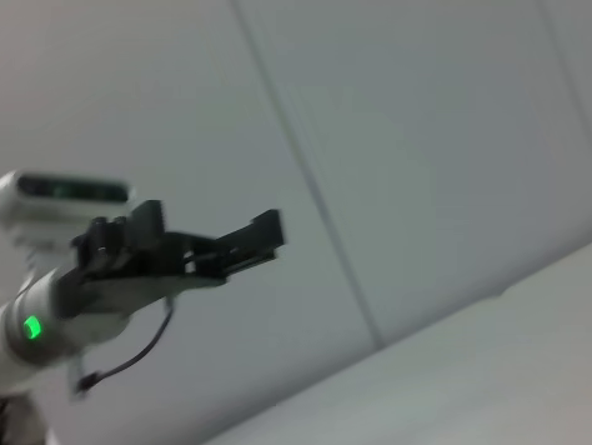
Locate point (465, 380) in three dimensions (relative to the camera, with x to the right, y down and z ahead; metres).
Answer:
(0.164, 0.153, 0.737)

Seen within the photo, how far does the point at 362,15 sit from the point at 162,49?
23.9cm

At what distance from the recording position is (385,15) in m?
0.903

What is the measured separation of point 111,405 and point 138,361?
2.19 inches

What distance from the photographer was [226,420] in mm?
881

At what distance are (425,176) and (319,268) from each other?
174mm

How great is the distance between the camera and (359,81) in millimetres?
896

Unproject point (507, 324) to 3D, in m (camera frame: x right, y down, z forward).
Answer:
(0.231, 0.111, 0.833)

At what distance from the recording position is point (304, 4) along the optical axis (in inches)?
34.50

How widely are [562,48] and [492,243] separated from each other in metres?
0.261

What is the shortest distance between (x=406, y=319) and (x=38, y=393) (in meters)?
0.437

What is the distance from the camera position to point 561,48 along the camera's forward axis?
97.1 centimetres

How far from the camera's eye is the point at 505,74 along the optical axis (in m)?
0.952

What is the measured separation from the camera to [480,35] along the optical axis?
0.939m

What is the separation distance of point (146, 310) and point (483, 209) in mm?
434

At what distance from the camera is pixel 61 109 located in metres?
0.810

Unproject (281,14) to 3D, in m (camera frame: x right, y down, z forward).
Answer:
(-0.017, -0.238, 0.869)

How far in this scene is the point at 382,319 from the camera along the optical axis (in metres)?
0.928

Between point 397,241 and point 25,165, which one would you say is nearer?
point 25,165

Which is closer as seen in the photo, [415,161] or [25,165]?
[25,165]
